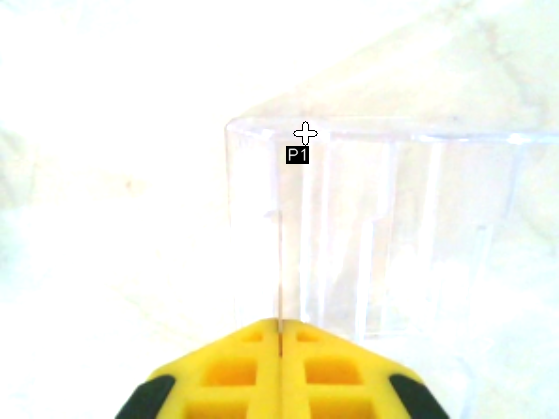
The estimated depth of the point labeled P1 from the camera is 14.2cm.
